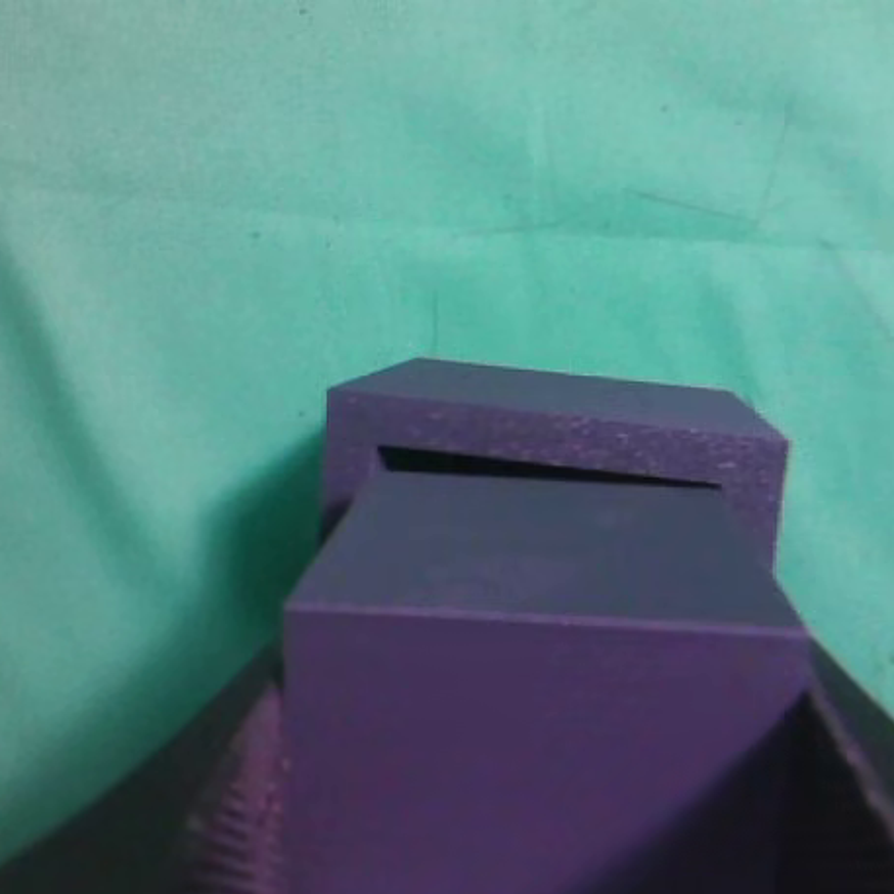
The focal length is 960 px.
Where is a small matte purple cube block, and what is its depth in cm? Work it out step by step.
Pixel: (548, 673)
Edges: (286, 705), (793, 705)
Apparent size = 793 - 286 = 507 px
Real size: about 5.1 cm
Distance from the camera = focal length * real size / apparent size = 960 * 5.1 / 507 = 9.7 cm
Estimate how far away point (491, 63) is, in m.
0.240
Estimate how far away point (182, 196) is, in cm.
24.9
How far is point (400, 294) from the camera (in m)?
0.247
